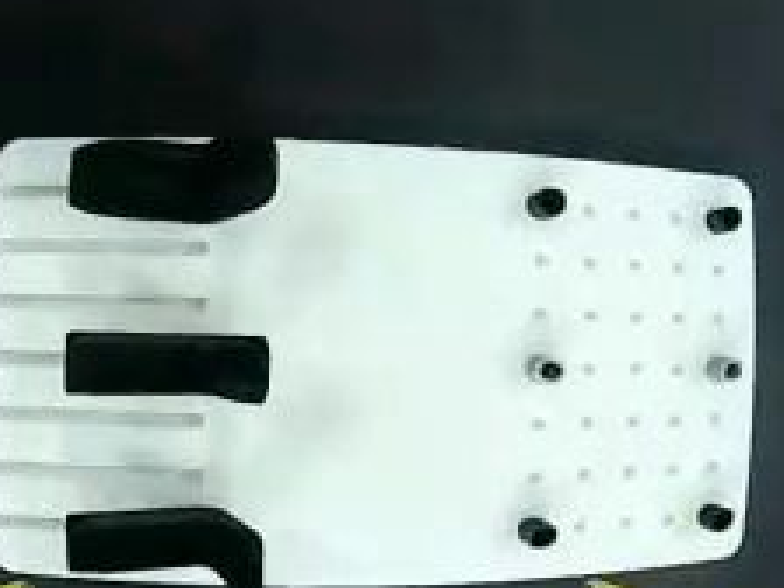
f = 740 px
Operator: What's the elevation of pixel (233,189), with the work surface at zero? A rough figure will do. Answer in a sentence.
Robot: It's 4 cm up.
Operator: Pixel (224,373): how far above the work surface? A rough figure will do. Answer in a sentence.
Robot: It's 3 cm up.
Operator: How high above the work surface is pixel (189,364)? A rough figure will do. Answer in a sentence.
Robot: Its height is 3 cm.
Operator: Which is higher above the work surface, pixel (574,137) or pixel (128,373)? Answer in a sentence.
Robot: Pixel (128,373) is higher.
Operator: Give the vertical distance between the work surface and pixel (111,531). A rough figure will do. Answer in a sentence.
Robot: Its height is 3 cm.
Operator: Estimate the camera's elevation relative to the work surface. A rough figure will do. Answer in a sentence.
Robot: It's 26 cm up.
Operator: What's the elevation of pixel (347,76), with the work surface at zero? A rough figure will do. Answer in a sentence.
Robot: It's 0 cm up.
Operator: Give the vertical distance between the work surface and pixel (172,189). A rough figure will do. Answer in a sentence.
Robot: Its height is 3 cm.
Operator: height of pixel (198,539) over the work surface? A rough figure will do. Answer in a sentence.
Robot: Its height is 3 cm.
